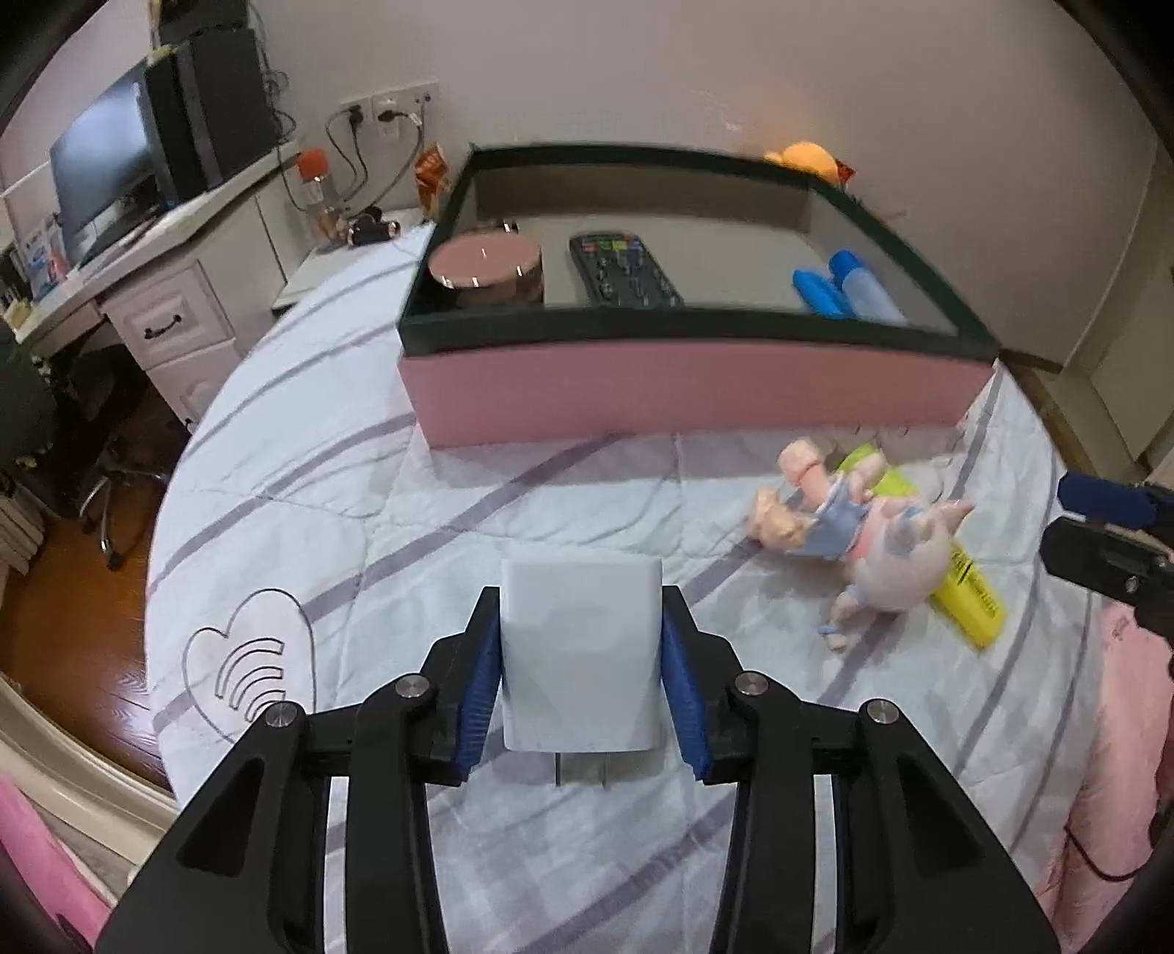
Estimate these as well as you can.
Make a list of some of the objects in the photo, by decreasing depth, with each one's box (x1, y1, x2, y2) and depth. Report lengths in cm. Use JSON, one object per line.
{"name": "white desk", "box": [273, 207, 423, 313], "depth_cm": 81.0}
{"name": "bottle with red cap", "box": [297, 148, 347, 251], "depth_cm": 76.8}
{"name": "blue marker", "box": [792, 269, 854, 318], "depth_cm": 22.5}
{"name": "black remote control", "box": [569, 232, 683, 307], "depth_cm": 21.9}
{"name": "pink round container", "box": [429, 230, 544, 307], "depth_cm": 15.2}
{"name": "pink pig toy", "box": [748, 440, 973, 651], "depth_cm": 11.2}

